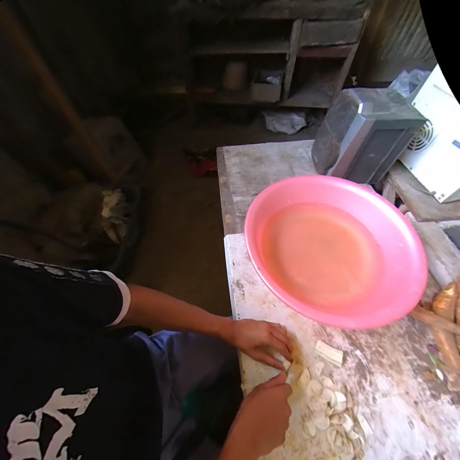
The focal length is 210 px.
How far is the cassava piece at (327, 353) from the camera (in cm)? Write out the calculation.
Edge pixels: (315, 346), (342, 360)
Actual size: about 6.9 cm
Size in pixels = sqrt((342 - 315)^2 + (360 - 346)^2) = 30 px
Depth = focal length * actual size / size in pixels = 210 * 6.9 / 30 = 48.3 cm
